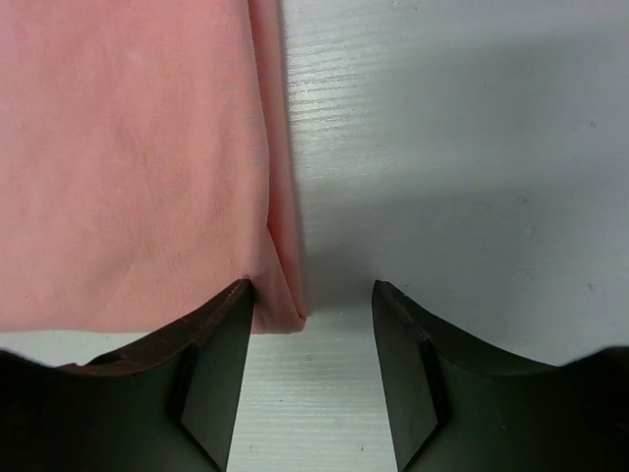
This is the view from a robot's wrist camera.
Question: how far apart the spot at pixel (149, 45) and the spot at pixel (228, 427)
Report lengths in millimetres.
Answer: Around 125 mm.

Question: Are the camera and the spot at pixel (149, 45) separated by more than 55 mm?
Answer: Yes.

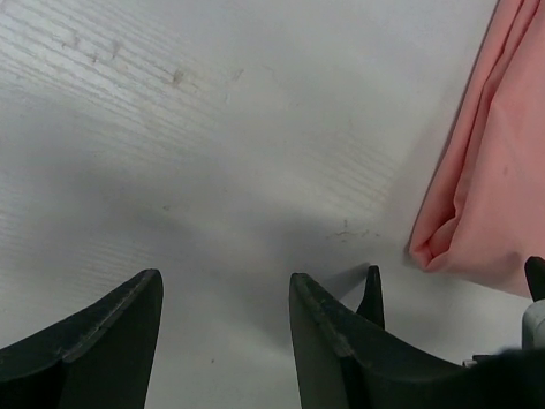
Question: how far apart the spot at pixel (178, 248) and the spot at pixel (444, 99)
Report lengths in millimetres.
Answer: Around 180 mm.

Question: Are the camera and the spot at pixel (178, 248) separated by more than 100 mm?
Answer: Yes.

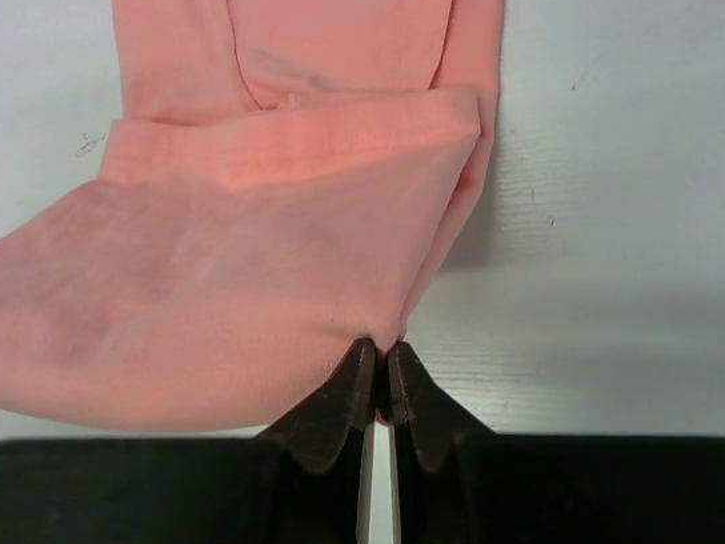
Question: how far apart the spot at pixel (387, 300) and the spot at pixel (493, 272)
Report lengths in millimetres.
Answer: Around 143 mm.

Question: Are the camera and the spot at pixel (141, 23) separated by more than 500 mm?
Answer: No.

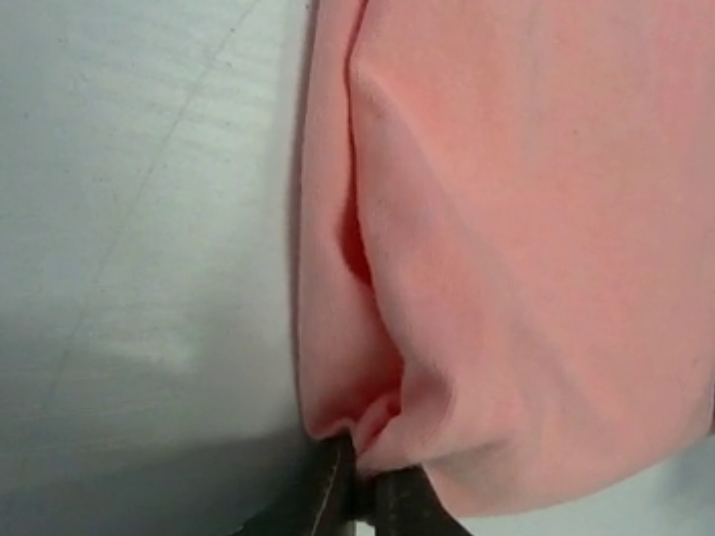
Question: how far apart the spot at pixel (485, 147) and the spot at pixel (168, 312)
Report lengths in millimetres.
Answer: Around 69 mm.

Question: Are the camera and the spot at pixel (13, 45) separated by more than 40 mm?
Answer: Yes.

